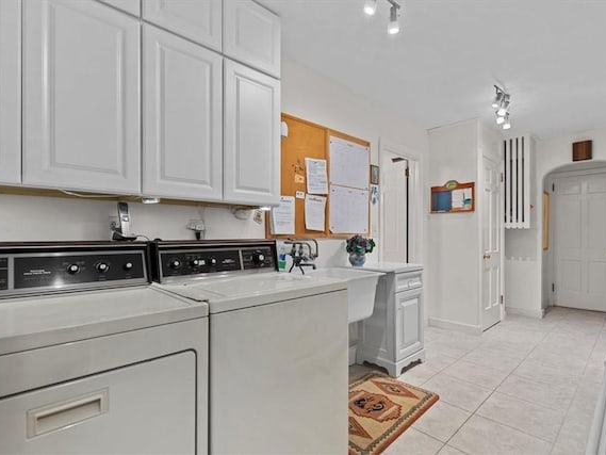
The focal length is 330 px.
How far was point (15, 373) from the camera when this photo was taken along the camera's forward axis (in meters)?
0.74

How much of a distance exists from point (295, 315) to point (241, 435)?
0.43 metres

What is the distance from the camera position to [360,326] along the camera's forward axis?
2.87 metres

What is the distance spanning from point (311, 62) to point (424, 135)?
2.04 meters

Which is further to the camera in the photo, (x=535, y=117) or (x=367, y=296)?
(x=535, y=117)

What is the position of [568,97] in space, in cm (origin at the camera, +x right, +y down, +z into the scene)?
(253, -124, 305)

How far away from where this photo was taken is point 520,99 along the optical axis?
312 centimetres

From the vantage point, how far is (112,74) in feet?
4.34

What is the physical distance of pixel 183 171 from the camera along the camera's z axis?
1523 mm

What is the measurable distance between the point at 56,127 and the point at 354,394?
2.30 metres

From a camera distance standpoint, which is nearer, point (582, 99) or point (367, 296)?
point (367, 296)

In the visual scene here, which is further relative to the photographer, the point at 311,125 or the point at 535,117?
the point at 535,117

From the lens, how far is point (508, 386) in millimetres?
2421

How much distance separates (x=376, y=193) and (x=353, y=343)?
1.43m

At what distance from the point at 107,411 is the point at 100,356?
15 cm

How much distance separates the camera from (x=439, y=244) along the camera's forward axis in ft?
12.9

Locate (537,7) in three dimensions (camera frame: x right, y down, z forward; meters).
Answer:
(1.34, -1.25, 1.83)

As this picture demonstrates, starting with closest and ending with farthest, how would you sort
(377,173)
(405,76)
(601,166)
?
(405,76) → (377,173) → (601,166)

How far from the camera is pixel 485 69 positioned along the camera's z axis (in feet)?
8.33

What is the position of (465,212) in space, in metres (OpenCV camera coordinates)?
(1.85, -0.17, 3.67)

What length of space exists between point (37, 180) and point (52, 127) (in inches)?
7.8

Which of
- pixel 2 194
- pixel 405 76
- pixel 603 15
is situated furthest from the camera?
pixel 405 76

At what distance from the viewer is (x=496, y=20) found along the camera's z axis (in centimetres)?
195
